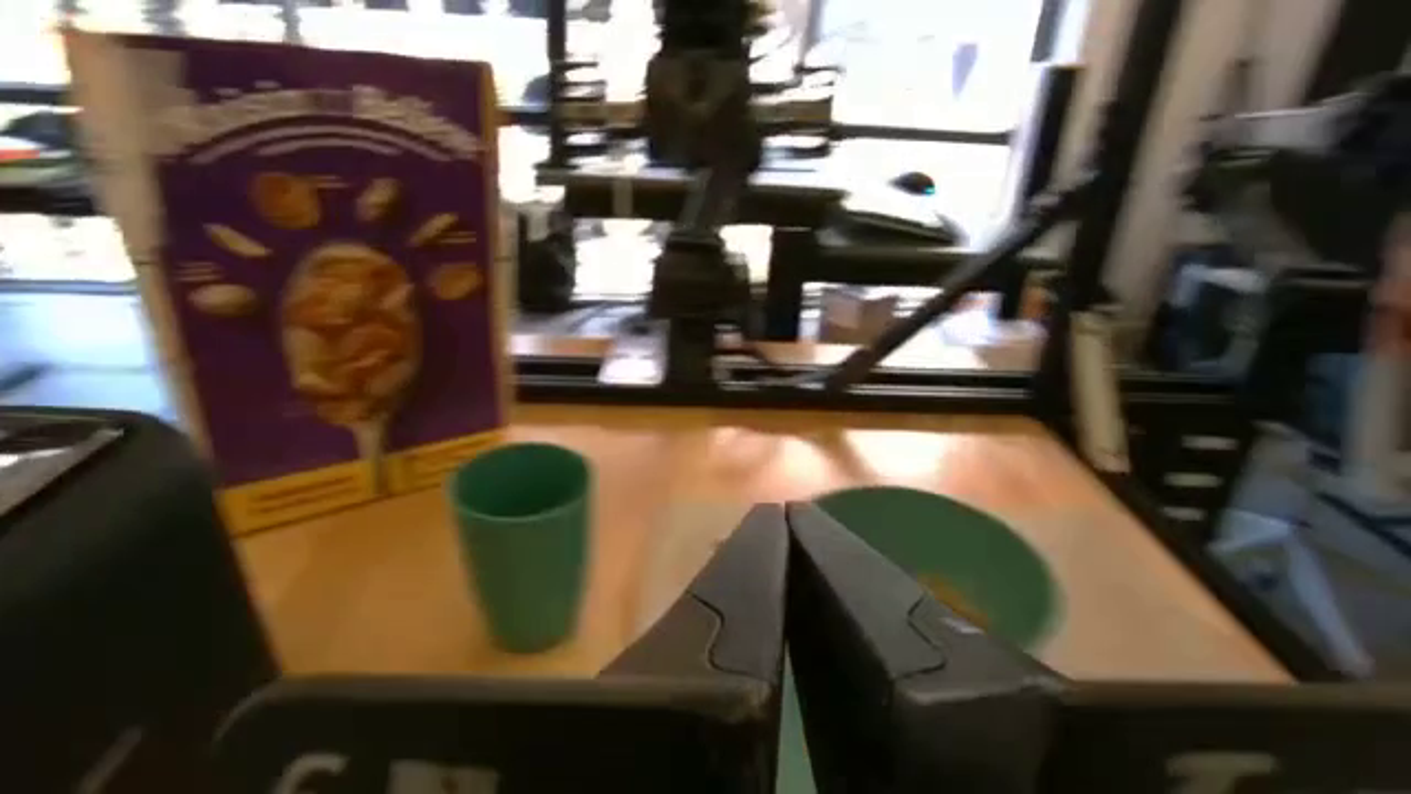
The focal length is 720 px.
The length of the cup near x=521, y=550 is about 12 cm.
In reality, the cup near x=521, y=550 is 6 cm wide.
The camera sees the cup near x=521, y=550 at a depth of 36 cm.
